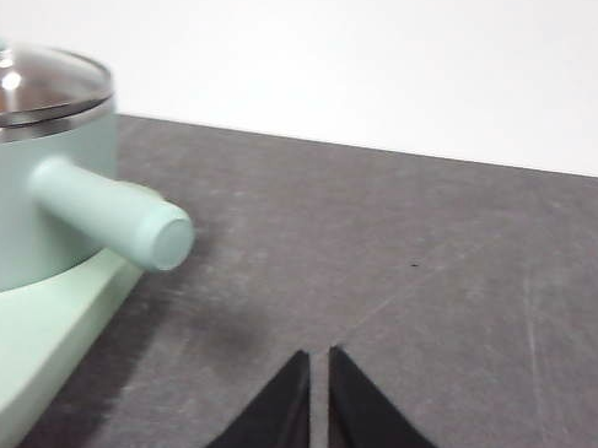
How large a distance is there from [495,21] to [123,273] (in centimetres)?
52.7

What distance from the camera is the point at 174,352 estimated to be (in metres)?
0.345

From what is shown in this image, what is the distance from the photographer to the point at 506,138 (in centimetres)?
70.1

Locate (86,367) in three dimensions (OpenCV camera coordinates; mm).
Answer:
(-124, 84, 328)

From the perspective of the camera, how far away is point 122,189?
0.857 feet

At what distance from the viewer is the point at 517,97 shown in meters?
0.677

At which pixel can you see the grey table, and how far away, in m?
(465, 274), 0.463 m

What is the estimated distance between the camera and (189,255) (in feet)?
1.473

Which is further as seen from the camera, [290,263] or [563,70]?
[563,70]

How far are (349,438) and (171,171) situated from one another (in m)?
0.537

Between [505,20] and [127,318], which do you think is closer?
[127,318]

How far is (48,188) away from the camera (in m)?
0.274

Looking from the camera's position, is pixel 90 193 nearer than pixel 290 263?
Yes

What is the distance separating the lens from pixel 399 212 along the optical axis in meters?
0.560

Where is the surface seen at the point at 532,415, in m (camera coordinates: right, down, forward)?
(0.138, 0.114, 0.324)

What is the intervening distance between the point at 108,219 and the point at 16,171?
0.191 ft

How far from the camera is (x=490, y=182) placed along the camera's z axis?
662 mm
